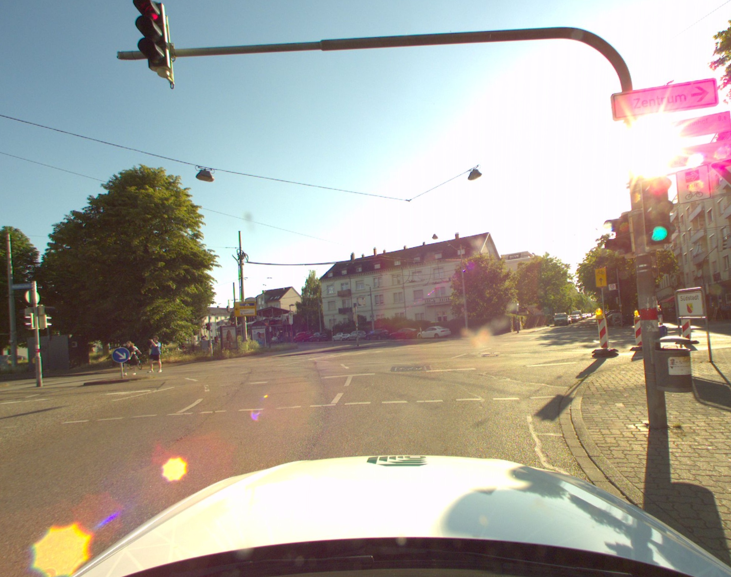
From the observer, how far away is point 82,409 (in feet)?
29.3

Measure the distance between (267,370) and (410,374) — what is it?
20.8 feet

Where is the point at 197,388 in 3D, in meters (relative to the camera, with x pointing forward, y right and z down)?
(10.57, -4.79, 2.88)

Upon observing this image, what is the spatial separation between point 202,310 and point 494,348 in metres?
29.6

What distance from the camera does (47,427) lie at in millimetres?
7257

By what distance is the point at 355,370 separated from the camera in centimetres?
1194

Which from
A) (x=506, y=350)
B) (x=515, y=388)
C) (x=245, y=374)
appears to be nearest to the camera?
(x=515, y=388)

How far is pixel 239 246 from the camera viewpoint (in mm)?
32033

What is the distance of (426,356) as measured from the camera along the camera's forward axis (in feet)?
48.9

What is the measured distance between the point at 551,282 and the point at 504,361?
66964mm

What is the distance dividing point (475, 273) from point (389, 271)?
2901 cm

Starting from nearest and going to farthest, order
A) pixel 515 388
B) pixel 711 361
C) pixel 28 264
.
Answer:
pixel 515 388
pixel 711 361
pixel 28 264

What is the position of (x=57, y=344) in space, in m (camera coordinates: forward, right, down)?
(28.66, -23.01, 4.28)

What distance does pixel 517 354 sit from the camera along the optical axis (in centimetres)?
1380

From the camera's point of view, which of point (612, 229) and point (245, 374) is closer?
point (612, 229)

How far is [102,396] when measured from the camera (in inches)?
423

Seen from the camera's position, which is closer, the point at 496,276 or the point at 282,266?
the point at 282,266

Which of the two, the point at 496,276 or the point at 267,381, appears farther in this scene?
the point at 496,276

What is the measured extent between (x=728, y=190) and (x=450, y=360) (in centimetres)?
972

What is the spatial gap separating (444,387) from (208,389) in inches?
269

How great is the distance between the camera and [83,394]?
12.0 metres

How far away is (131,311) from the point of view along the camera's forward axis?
1128 inches

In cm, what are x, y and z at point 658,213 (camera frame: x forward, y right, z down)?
(427, 361, -91)
